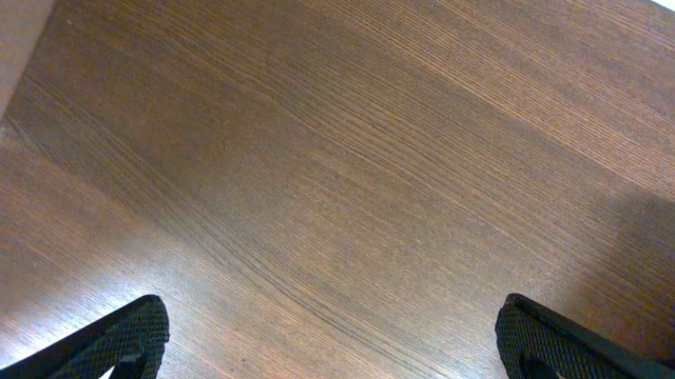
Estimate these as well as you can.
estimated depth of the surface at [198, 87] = 35.8 centimeters
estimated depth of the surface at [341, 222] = 34.7 centimeters
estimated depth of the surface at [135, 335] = 8.0 centimeters
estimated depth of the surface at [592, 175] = 32.1 centimeters
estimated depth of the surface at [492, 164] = 33.0 centimeters
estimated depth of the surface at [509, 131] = 32.8 centimeters
